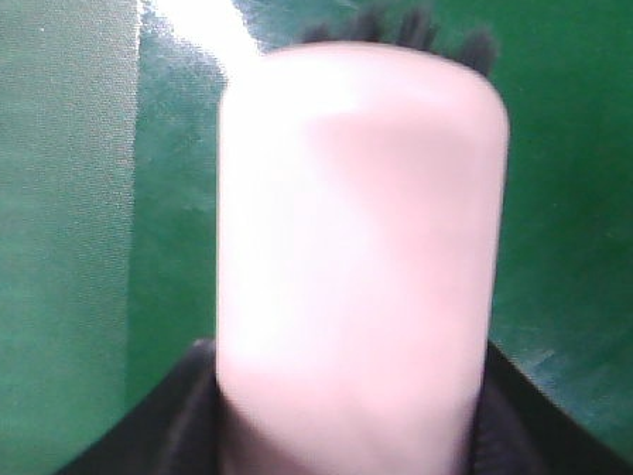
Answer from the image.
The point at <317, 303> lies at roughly 9.5 cm from the camera.
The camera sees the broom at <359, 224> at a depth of 9.2 cm.
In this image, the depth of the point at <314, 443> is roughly 8.4 cm.
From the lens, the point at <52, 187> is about 28.7 cm away.
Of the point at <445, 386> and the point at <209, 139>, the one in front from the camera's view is the point at <445, 386>.
